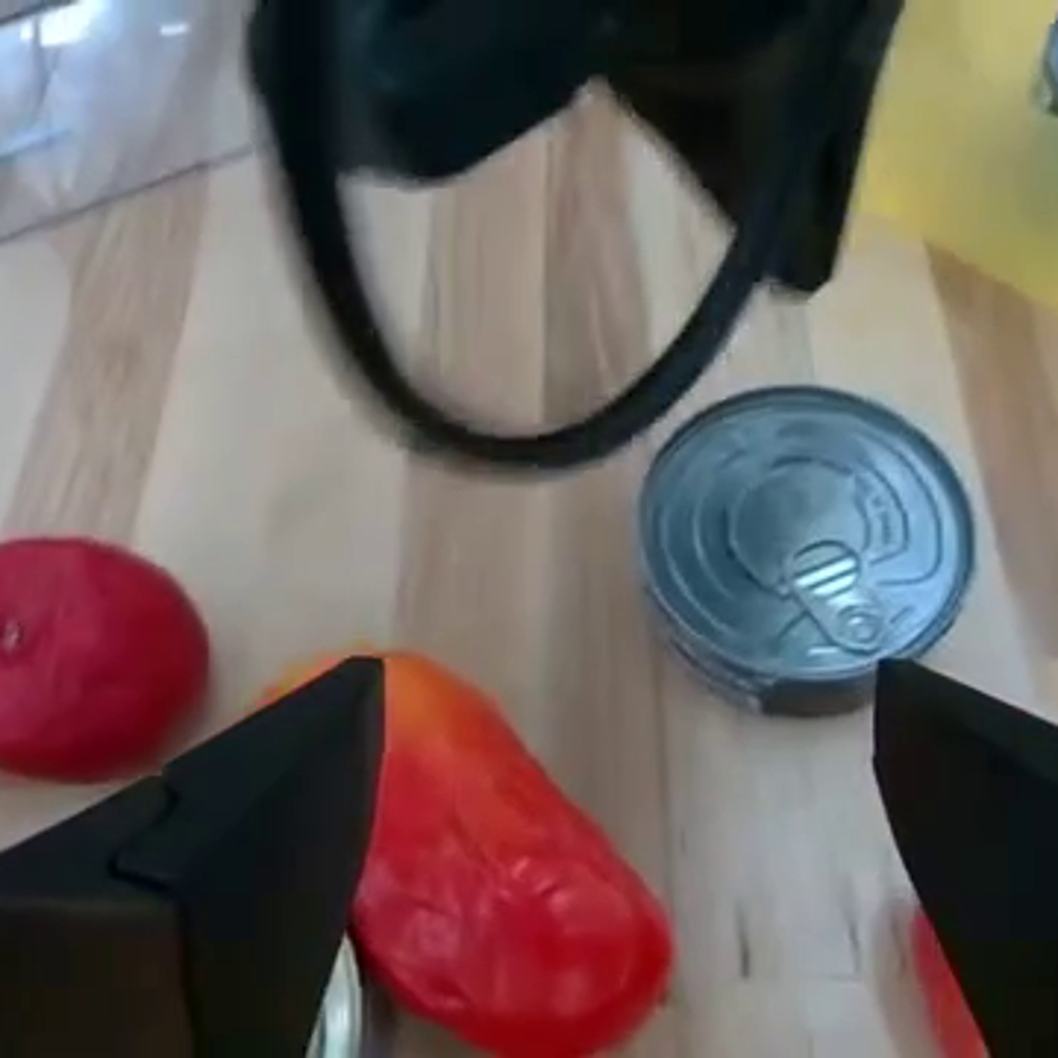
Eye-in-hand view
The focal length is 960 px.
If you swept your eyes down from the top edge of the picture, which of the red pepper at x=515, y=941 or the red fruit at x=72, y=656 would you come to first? The red fruit
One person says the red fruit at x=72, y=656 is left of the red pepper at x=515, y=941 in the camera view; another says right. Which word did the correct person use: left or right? Left
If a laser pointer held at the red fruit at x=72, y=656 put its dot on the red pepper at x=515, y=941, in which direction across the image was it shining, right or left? Right
